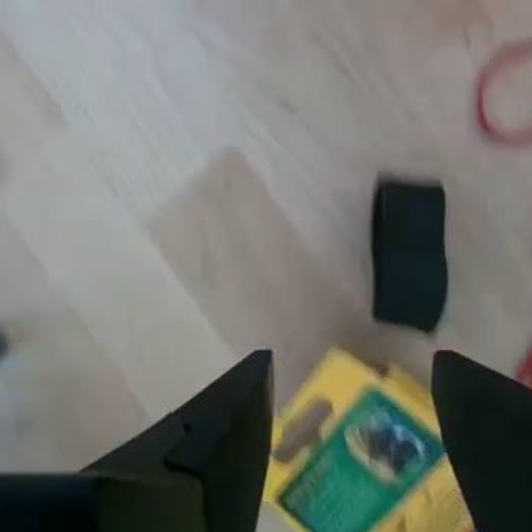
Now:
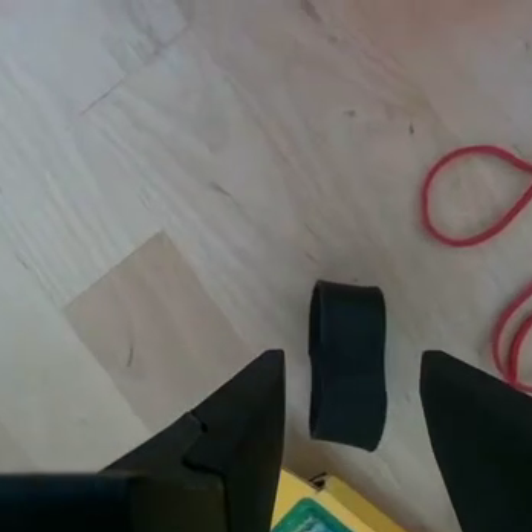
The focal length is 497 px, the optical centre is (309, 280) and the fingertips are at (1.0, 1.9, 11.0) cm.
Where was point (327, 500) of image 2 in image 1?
[391, 387]
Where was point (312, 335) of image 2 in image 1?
[375, 232]
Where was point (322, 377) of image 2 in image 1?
[384, 264]
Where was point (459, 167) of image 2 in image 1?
[513, 68]
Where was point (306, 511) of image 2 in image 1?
[370, 397]
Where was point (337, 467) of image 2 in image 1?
[398, 353]
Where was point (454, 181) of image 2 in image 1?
[509, 81]
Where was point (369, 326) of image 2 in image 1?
[429, 218]
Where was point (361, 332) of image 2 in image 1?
[422, 224]
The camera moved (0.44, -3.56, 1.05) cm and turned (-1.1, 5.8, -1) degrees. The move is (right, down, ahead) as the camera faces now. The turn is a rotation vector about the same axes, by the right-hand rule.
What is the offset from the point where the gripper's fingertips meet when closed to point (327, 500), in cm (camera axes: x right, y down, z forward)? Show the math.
Same point in image 1: (391, 387)
Lens distortion: small
With the camera's turn undone = (391, 387) rotated by (1.1, -5.8, 1) degrees = (338, 377)
Disparity in y = 377 - 500 = -123 px
Pixels from centre = 377 - 280 = 97 px
Depth = (focal length * move down - pixels from centre * move ahead) / disparity = (497 * (-3.56) - 97 * 1.05) / (-123) = (-1769.32 - 101.85) / (-123) = -1871.17 / (-123) = 15.2 cm
Right of the camera = (x - centre x) * depth / focal length = (327 - 309) * 15.2 / 497 = 0.6 cm
Down from the camera = (y - centre y) * depth / focal length = (500 - 280) * 15.2 / 497 = 6.7 cm
Offset = (right, down, depth) - fingertips = (0.6, 6.7, 15.2) - (1.0, 1.9, 11.0) = (-0.4, 4.8, 4.2) cm
Between the fingers? no
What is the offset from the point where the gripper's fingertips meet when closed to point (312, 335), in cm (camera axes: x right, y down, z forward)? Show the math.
Same point in image 1: (375, 232)
Lens distortion: small
With the camera's turn undone = (375, 232) rotated by (1.1, -5.8, 1) degrees = (325, 223)
Disparity in y = 223 - 335 = -112 px
Pixels from centre = 223 - 280 = -57 px
Depth = (focal length * move down - pixels from centre * move ahead) / disparity = (497 * (-3.56) - (-57) * 1.05) / (-112) = (-1769.32 - (-59.85)) / (-112) = -1709.47 / (-112) = 15.3 cm
Right of the camera = (x - centre x) * depth / focal length = (312 - 309) * 15.3 / 497 = 0.1 cm
Down from the camera = (y - centre y) * depth / focal length = (335 - 280) * 15.3 / 497 = 1.7 cm
Offset = (right, down, depth) - fingertips = (0.1, 1.7, 15.3) - (1.0, 1.9, 11.0) = (-0.9, -0.2, 4.3) cm
Between the fingers? no
